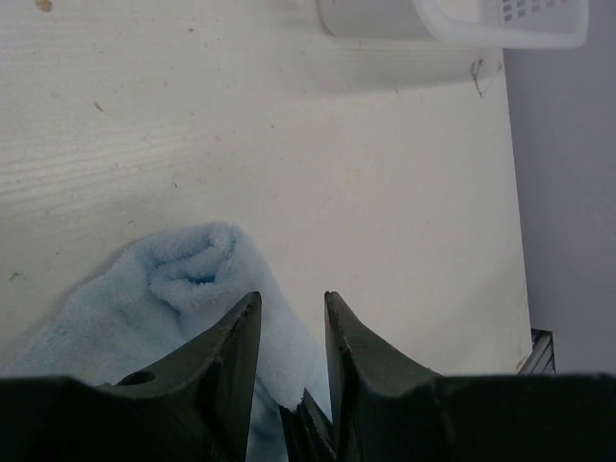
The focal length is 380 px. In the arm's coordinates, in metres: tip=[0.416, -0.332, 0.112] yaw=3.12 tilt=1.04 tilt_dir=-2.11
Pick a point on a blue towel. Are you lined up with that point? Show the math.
Blue towel: pixel (176, 281)
Where the gripper would land if lowered vertically: (191, 274)
Gap right in the image ≈ -0.021 m
Gap up in the image ≈ 0.001 m
Image right, in the arm's axes = (cos(yaw), sin(yaw)) = (cos(3.12), sin(3.12)) = (-1.000, 0.022)
Image up, in the arm's axes = (-sin(yaw), cos(yaw)) = (-0.022, -1.000)
Move = gap right × image right + gap up × image up = -0.021 × (-1.000, 0.022) + 0.001 × (-0.022, -1.000) = (0.021, -0.001) m
Goal = tip + move = (0.416, -0.332) + (0.021, -0.001) = (0.437, -0.333) m
Length of the move = √(0.021² + (-0.001)²) = 0.021 m
Lined up (within 0.02 m)? 0.021 ≥ 0.02, so no
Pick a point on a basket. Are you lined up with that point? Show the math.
Basket: pixel (397, 23)
Where the gripper would land if lowered vertically: (191, 274)
Gap right in the image ≈ 0.098 m
Gap up in the image ≈ 0.155 m
Image right, in the arm's axes = (cos(yaw), sin(yaw)) = (cos(3.12), sin(3.12)) = (-1.000, 0.022)
Image up, in the arm's axes = (-sin(yaw), cos(yaw)) = (-0.022, -1.000)
Move = gap right × image right + gap up × image up = 0.098 × (-1.000, 0.022) + 0.155 × (-0.022, -1.000) = (-0.101, -0.153) m
Goal = tip + move = (0.416, -0.332) + (-0.101, -0.153) = (0.315, -0.485) m
Length of the move = √((-0.101)² + (-0.153)²) = 0.183 m
Lined up (within 0.02 m)? 0.183 ≥ 0.02, so no
